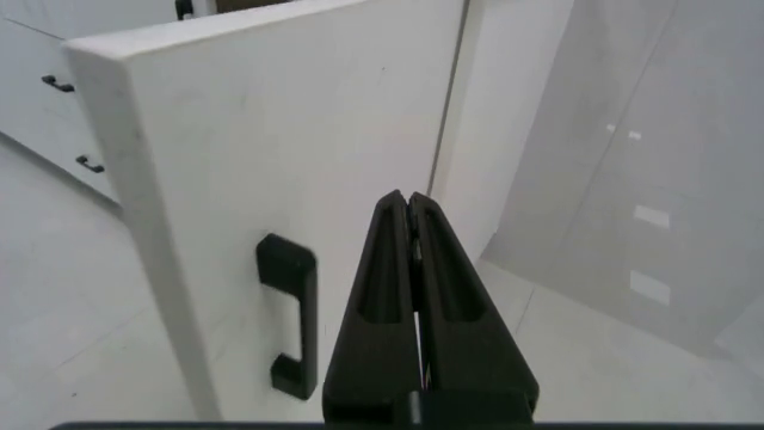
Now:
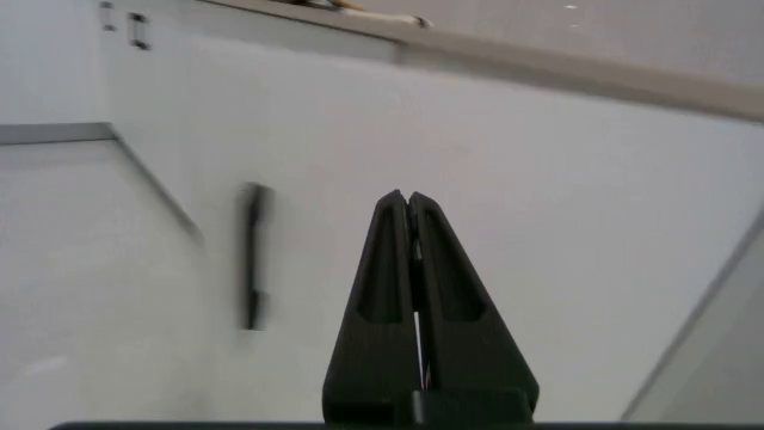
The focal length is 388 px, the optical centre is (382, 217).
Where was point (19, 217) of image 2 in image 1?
out of view
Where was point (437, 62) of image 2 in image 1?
out of view
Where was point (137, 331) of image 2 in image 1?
[43, 291]
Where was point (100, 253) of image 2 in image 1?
out of view
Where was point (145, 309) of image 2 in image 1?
[44, 272]
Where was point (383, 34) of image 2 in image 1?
out of view
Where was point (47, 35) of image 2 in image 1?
out of view
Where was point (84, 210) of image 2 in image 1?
out of view
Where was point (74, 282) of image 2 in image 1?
out of view
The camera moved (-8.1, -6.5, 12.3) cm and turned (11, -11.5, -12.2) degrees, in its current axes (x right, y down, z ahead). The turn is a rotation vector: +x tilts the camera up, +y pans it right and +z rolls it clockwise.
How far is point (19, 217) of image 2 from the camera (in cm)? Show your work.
Same point in image 1: out of view, so can't triangulate
Estimated depth ~ 132.2 cm
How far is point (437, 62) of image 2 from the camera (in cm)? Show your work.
Same point in image 1: out of view, so can't triangulate
Estimated depth ~ 48.3 cm
